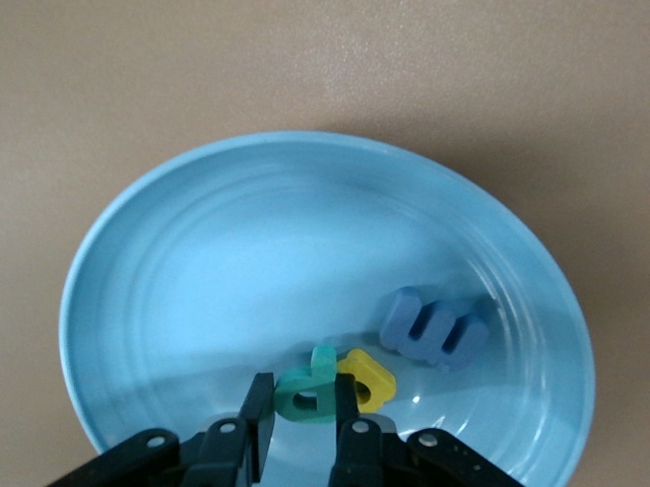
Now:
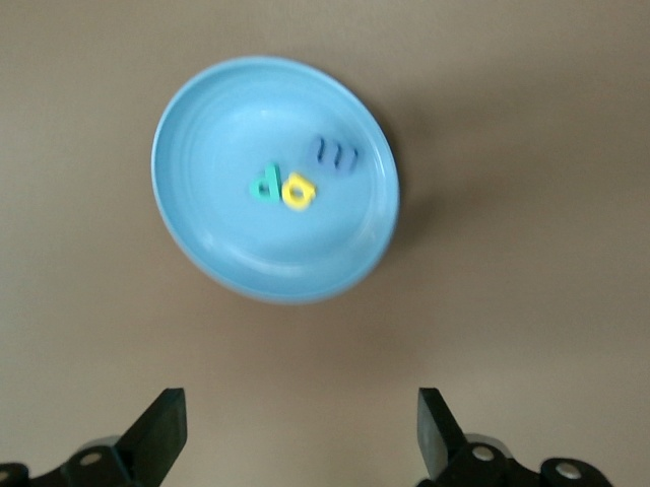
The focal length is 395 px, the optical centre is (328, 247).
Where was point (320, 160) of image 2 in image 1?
[415, 339]
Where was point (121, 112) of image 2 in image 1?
[22, 205]
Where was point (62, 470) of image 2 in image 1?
on the gripper
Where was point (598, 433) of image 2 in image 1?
out of view
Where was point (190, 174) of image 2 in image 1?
[145, 333]
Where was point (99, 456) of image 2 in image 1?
on the gripper
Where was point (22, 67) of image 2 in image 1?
out of view
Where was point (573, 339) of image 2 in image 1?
out of view
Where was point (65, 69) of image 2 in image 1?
out of view
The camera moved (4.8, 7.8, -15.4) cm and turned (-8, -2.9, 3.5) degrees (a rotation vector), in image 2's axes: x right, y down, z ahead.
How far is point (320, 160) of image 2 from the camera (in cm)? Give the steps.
Match in image 1: (415, 339)
Lens distortion: small
Corrected for the turn = (415, 339) rotated by (8, 2.9, -3.5) degrees = (438, 277)
Parallax in x = 438 - 320 = 118 px
Pixels from centre = 438 - 328 = 110 px
Depth = (focal length × move right - pixels from centre × move ahead) / parallax = (395 × 4.8 - 110 × (-15.4)) / 118 = (1896 - (-1694)) / 118 = 3590 / 118 = 30.4 cm
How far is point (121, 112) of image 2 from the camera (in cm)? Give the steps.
Match in image 1: (22, 205)
Lens distortion: small
Corrected for the turn = (22, 205) rotated by (8, 2.9, -3.5) degrees = (43, 169)
Parallax in x = 43 - 121 = -78 px
Pixels from centre = 43 - 328 = -285 px
Depth = (focal length × move right - pixels from centre × move ahead) / parallax = (395 × 4.8 - (-285) × (-15.4)) / (-78) = (1896 - 4389) / (-78) = -2493 / (-78) = 32.0 cm
